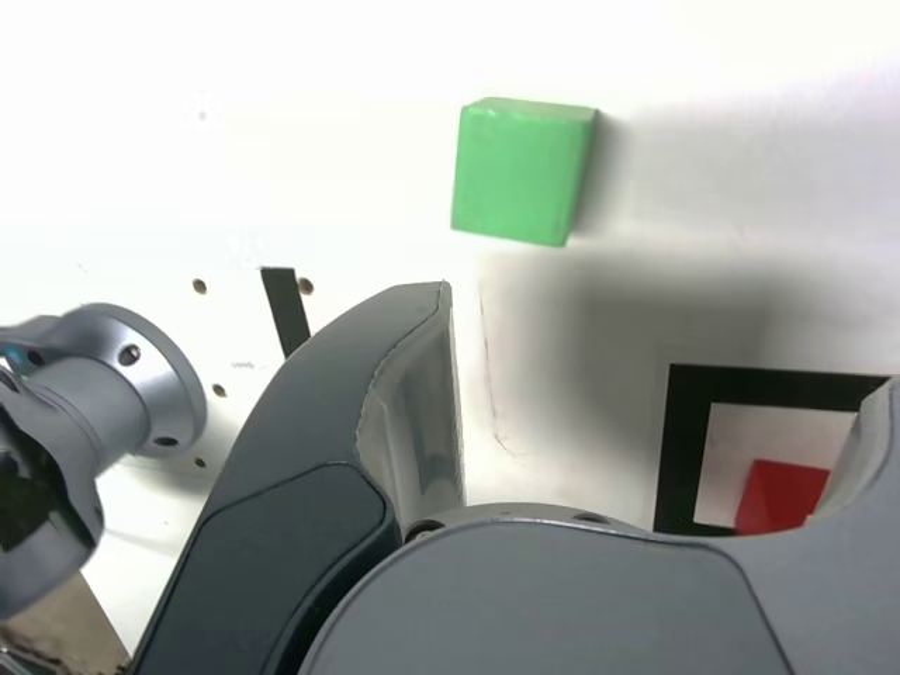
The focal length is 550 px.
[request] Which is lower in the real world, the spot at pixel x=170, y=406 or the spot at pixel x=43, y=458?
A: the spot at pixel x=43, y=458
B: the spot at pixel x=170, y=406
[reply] B
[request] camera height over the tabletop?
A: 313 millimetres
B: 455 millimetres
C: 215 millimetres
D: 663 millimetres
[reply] C
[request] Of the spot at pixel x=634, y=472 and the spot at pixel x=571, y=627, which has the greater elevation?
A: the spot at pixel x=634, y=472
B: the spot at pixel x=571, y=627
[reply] B
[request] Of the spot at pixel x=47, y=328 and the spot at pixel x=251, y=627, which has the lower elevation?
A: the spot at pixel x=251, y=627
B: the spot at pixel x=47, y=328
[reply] B
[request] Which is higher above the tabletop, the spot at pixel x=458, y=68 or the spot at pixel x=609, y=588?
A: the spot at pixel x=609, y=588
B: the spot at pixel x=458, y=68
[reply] A
